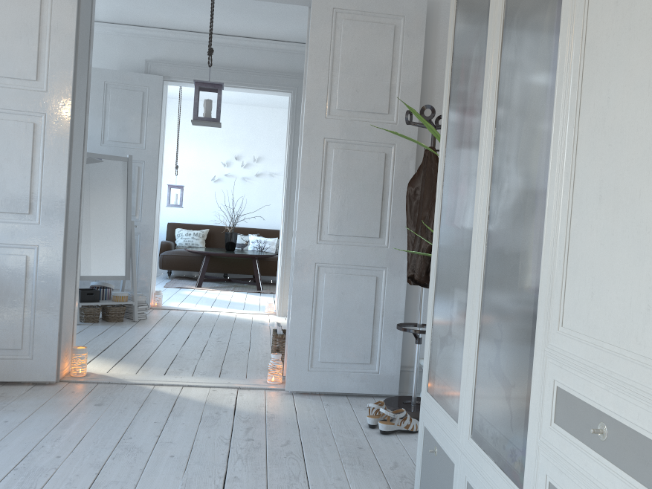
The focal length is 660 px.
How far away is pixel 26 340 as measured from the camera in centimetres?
365

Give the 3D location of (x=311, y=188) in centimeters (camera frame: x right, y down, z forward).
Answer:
(-8, -32, 377)

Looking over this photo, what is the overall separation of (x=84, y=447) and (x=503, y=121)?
2.86 meters

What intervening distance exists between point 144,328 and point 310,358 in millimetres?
2353

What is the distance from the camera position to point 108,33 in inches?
261

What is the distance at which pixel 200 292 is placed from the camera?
335 inches

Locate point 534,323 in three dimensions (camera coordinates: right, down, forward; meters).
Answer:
(1.16, 0.44, 3.63)

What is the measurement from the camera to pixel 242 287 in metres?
9.34

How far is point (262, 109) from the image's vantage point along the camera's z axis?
10.7 meters

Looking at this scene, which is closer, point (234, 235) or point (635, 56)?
point (635, 56)

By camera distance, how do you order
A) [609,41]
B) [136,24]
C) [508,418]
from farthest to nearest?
[136,24] → [508,418] → [609,41]

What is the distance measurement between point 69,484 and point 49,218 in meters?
1.71

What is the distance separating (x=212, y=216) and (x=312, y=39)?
7.24m

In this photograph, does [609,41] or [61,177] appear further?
[61,177]

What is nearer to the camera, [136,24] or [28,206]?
[28,206]

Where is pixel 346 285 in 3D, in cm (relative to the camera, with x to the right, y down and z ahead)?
(12, 23, 382)

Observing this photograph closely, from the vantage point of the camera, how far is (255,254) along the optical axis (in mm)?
9089

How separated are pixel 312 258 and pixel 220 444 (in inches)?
49.2

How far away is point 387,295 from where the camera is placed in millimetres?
3843

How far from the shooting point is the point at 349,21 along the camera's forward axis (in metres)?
3.76

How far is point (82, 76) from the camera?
3.82 m

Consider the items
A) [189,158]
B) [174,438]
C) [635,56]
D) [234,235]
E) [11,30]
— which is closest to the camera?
[635,56]

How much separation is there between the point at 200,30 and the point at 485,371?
456 cm
